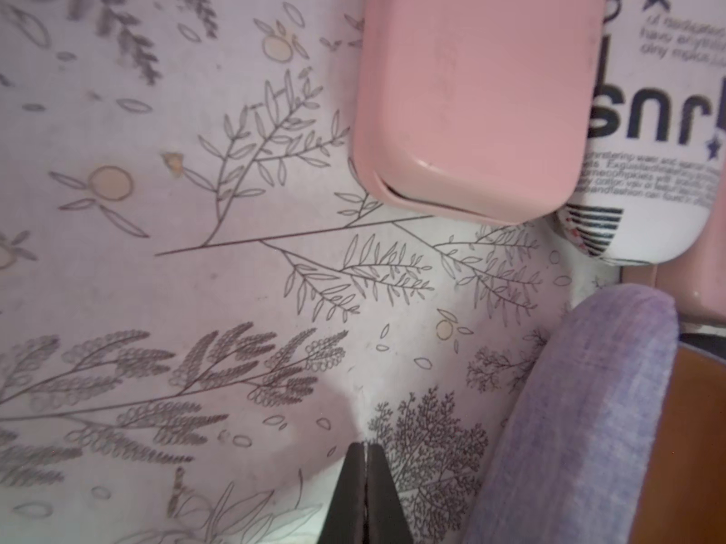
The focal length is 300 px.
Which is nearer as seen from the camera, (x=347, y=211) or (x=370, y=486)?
(x=370, y=486)

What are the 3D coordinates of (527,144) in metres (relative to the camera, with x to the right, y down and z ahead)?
(0.046, -0.033, 0.083)

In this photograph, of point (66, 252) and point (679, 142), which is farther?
point (679, 142)

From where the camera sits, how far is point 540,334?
5.11 inches

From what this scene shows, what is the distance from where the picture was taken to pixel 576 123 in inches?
3.49

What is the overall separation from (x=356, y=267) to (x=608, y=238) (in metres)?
0.091

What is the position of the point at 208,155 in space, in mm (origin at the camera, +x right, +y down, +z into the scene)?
(-42, -30, 86)

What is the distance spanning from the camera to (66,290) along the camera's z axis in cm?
7.7

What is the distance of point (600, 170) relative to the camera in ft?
0.334

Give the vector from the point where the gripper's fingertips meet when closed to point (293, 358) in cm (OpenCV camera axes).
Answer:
(-2.6, -2.8, 0.2)

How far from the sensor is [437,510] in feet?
0.381

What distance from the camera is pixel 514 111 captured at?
0.266ft

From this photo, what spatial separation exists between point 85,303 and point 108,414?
0.091ft

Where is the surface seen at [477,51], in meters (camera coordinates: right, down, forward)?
(0.029, -0.052, 0.076)

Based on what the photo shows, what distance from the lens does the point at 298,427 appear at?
3.82 inches

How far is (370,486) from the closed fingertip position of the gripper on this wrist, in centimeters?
2.1

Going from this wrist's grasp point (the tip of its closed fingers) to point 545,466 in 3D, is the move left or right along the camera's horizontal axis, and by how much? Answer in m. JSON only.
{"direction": "right", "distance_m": 0.048}

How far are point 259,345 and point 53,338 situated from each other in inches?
1.86

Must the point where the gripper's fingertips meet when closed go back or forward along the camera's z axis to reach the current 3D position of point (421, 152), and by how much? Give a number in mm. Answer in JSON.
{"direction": "back", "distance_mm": 20}

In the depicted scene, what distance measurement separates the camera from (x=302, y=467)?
0.322 feet

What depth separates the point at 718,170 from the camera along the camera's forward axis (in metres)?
0.104

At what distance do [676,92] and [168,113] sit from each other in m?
0.156

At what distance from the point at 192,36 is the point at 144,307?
0.068m

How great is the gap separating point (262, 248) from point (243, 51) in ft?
0.167
